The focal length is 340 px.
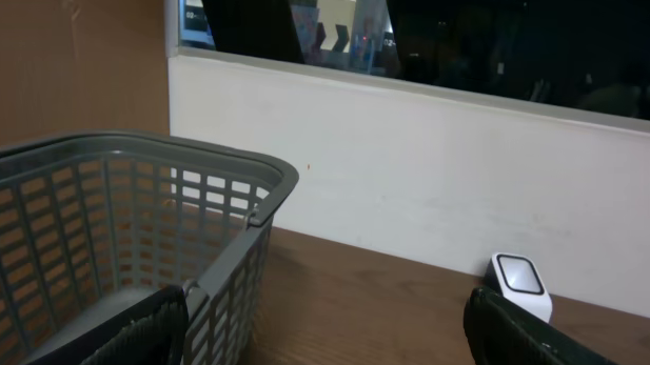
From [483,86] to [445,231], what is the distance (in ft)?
1.014

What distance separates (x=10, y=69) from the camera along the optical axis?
45.3 centimetres

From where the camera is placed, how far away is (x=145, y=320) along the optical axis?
79 millimetres

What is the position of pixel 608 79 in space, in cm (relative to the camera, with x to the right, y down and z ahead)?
(52.3, -19.1, 62.7)

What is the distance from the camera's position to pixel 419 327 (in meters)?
0.580

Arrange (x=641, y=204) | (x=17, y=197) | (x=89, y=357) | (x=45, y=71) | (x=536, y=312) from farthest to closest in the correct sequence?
1. (x=641, y=204)
2. (x=536, y=312)
3. (x=45, y=71)
4. (x=17, y=197)
5. (x=89, y=357)

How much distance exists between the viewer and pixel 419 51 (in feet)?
2.230

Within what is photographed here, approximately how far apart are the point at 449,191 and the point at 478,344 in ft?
2.178

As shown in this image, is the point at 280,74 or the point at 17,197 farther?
the point at 280,74

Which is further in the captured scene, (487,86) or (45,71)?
(487,86)

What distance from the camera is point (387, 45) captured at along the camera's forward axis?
68.9 centimetres

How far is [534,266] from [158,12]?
2.983 ft

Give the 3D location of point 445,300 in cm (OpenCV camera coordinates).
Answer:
(23.1, 22.6, 65.5)

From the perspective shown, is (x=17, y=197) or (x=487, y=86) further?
(x=487, y=86)

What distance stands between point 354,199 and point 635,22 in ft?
1.949

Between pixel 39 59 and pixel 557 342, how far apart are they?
65.6cm

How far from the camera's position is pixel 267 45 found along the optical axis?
2.437ft

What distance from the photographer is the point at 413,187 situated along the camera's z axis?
72.8 centimetres

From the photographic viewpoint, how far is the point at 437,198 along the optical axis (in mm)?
723

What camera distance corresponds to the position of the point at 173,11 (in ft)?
2.393

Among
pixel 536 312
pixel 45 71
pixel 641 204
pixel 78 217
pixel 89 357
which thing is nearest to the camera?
pixel 89 357

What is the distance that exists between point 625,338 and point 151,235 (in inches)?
33.05

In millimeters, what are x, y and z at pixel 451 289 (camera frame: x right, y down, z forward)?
(255, 217, 689)
